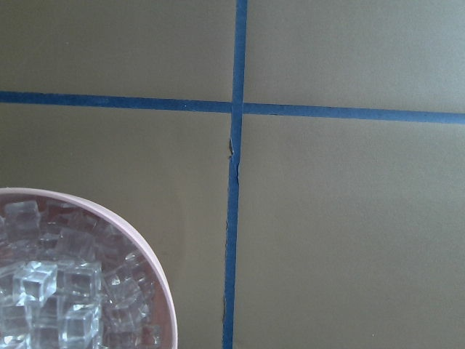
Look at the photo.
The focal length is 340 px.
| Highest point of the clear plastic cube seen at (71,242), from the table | 0.053 m |
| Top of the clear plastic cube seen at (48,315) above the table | 0.057 m |
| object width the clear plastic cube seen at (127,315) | 0.030 m |
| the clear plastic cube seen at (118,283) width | 0.022 m |
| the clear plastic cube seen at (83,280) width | 0.027 m |
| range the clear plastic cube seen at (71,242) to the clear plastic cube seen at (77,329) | 0.068 m |
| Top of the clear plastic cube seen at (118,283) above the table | 0.057 m |
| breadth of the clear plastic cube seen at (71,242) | 0.027 m |
